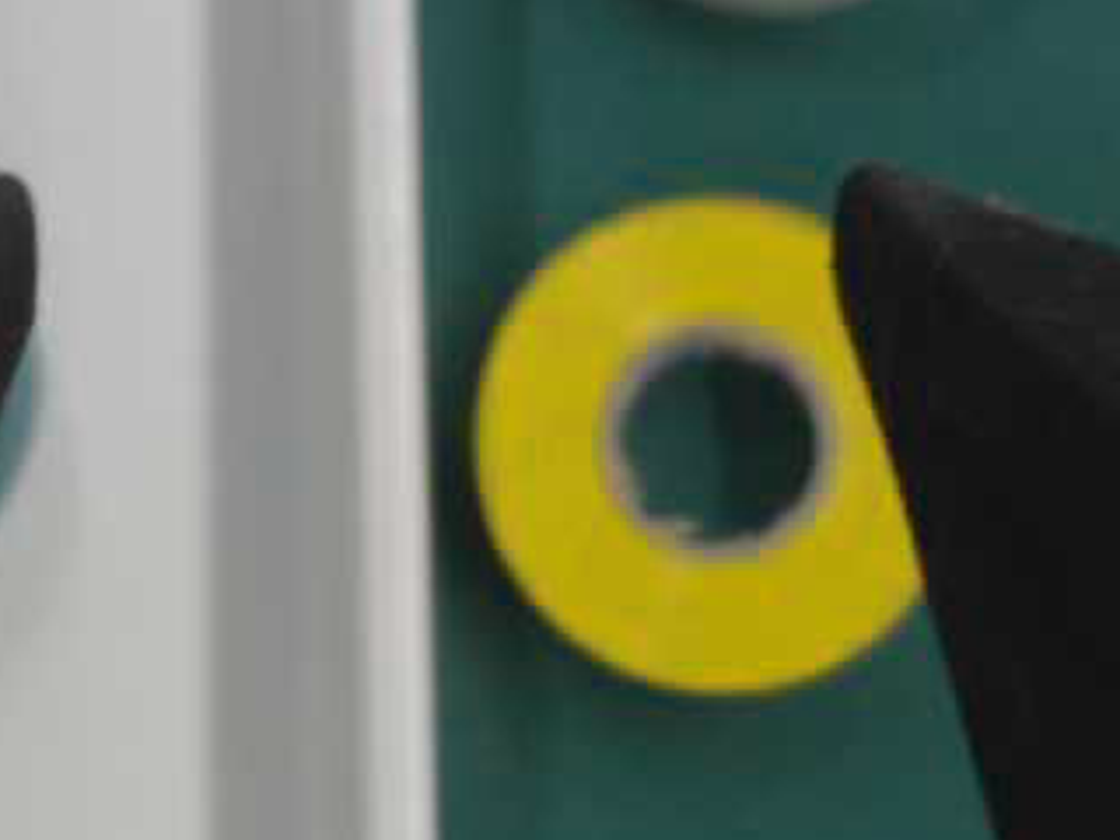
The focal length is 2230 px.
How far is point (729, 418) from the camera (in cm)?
36.2
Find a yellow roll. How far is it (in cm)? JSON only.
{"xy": [754, 614], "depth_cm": 33.9}
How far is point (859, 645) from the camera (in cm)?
33.6
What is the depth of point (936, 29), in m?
0.375
